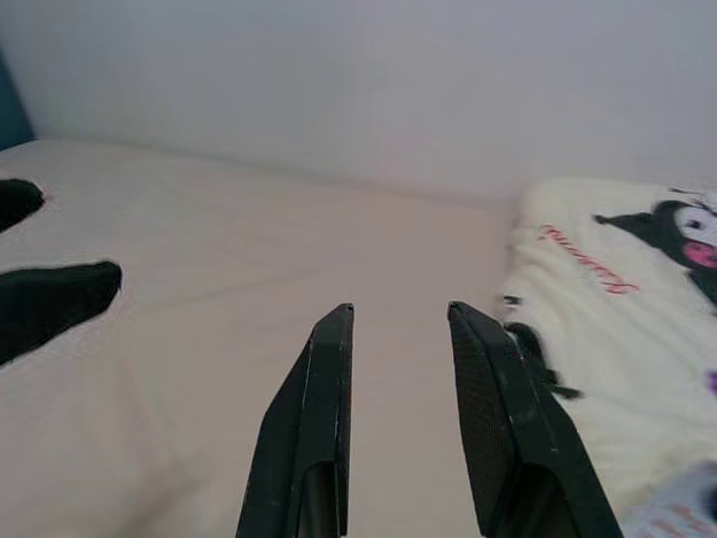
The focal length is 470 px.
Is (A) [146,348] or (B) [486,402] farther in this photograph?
(A) [146,348]

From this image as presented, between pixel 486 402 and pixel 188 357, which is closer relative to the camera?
pixel 486 402

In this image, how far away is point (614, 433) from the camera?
38.6 centimetres

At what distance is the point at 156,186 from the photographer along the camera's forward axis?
0.933 metres

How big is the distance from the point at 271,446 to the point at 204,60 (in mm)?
998

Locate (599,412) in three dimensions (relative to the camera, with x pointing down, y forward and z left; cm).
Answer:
(12.2, 39.6, -20.5)

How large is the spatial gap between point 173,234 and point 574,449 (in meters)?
0.821

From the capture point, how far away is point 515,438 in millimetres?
69

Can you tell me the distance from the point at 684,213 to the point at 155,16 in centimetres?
99.3

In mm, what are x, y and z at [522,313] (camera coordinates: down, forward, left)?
(52, 543, -191)

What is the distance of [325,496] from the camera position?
0.224 ft

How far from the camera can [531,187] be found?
0.801m

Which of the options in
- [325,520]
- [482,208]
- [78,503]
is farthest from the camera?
[482,208]

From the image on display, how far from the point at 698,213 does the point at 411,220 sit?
0.433m

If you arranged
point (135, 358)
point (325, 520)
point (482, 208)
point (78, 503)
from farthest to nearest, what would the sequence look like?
point (482, 208) > point (135, 358) > point (78, 503) > point (325, 520)

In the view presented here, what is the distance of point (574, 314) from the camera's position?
1.764ft

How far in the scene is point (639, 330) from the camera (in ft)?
1.724

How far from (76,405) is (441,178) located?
2.253 ft

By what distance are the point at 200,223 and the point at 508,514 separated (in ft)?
2.713

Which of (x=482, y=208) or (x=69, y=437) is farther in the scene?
(x=482, y=208)

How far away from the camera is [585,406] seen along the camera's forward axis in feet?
1.312

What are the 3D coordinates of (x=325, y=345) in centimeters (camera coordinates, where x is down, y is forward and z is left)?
(1.4, 8.5, 0.6)

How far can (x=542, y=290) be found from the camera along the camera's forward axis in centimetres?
57.6
